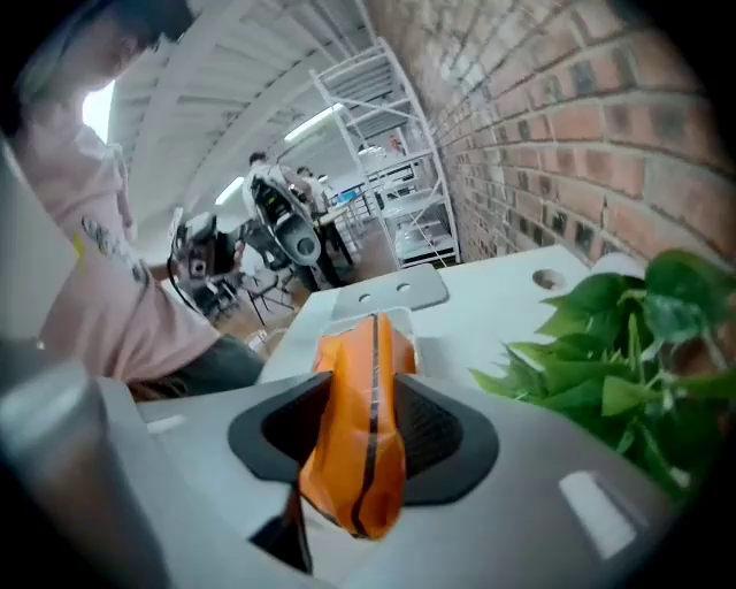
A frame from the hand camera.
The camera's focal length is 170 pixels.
Looking at the surface at [304, 258] and the surface at [408, 293], what sits nearer the lens is the surface at [408, 293].
Taking depth into account, the surface at [468, 365] and the surface at [307, 229] are 1.489 metres apart.
The distance separating the surface at [338, 425] and the surface at [430, 361] is roughly 0.151 metres.
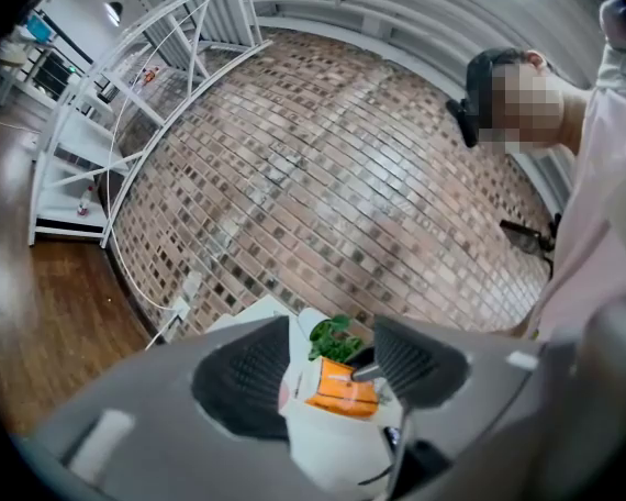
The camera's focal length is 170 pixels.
Taking depth into account, the surface at [375, 246] and the surface at [440, 213] are 0.367 metres apart.
The distance separating the surface at [464, 154] and the surface at [337, 269] is roughly 0.949 metres.
